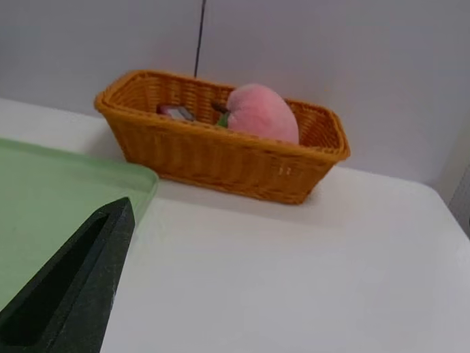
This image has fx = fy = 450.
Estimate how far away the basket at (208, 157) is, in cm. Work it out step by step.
True span ≈ 25.8 cm
Opposite edges: (99, 110), (336, 162)
Span in the image = sqrt((336 - 99)^2 + (162 - 110)^2) = 243 px
Distance from the camera = focal length * true span / span in the image = 450 * 25.8 / 243 = 47.8 cm
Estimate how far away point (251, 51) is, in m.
0.616
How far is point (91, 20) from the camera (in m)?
0.601
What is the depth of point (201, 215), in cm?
49.6
